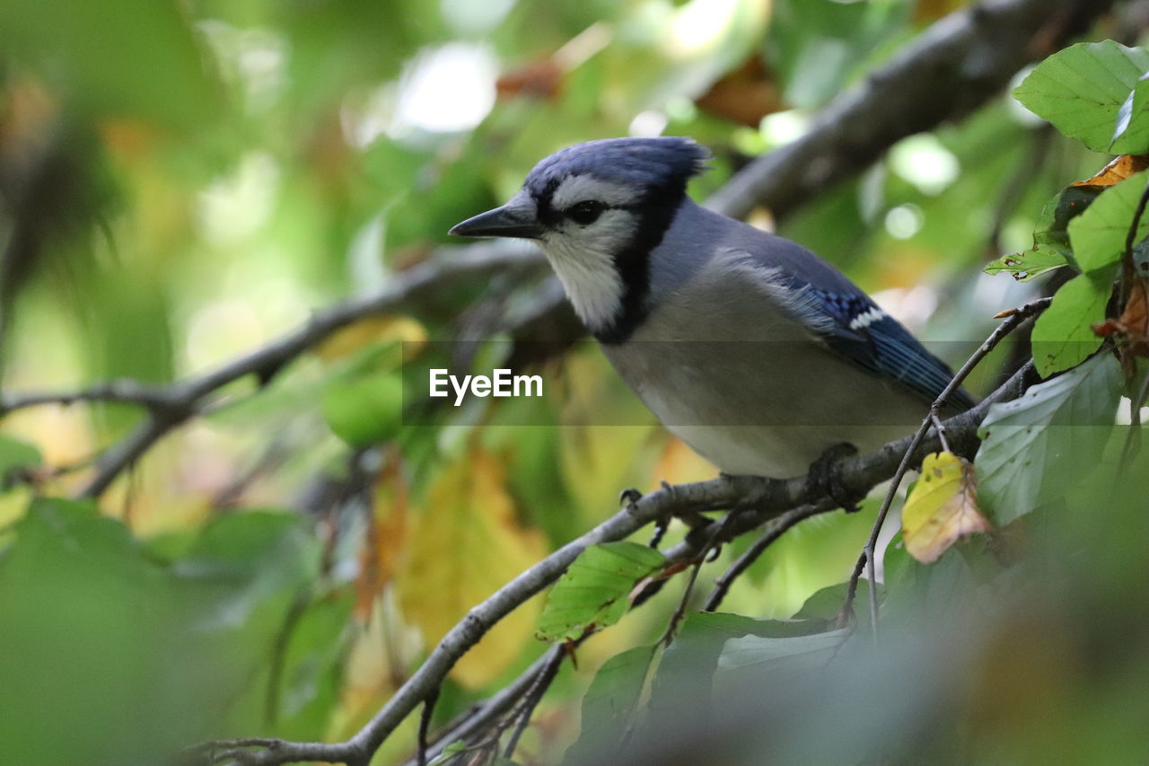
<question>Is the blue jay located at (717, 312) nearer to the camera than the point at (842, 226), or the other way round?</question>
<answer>Closer: the blue jay located at (717, 312)</answer>
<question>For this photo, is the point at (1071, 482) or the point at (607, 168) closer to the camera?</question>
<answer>Looks like the point at (1071, 482).</answer>
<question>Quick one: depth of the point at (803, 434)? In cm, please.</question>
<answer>50.8 centimeters or so.</answer>
